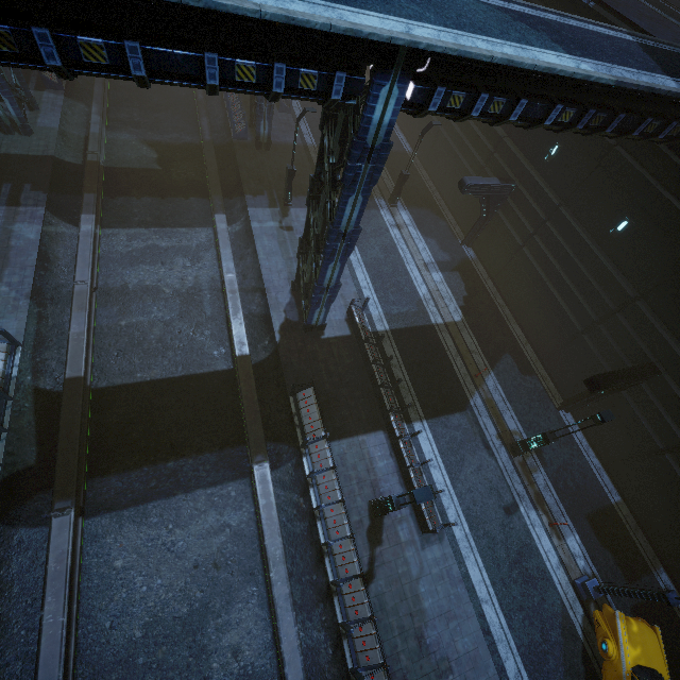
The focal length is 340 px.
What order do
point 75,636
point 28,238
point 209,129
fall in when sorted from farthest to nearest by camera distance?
point 209,129, point 28,238, point 75,636

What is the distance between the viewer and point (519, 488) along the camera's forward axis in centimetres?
1546

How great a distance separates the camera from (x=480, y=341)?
63.8 feet

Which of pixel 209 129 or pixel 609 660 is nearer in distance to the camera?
pixel 609 660

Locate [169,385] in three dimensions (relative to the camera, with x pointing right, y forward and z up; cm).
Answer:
(-766, 1527, -203)

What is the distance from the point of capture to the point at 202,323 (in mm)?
17188

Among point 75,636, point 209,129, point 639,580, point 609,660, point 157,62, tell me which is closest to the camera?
point 157,62

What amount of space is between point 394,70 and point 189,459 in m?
14.7

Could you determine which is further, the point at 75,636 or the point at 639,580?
the point at 639,580

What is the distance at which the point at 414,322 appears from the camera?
19031 millimetres

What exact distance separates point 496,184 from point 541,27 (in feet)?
31.9

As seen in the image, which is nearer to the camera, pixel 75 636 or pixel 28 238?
pixel 75 636

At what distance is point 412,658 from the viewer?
11.5 m

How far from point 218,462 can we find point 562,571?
49.1 feet

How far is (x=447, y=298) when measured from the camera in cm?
2062

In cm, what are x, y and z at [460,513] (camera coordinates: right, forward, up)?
(506, 1427, -729)

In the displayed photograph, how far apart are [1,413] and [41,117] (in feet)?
62.2

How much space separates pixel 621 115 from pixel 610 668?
18263 millimetres

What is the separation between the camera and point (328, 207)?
11.5 m

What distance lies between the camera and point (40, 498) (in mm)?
12039

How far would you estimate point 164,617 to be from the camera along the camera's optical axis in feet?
37.3

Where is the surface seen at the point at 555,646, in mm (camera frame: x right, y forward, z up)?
(7984, 12617, -11375)

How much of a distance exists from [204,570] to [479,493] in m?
11.4
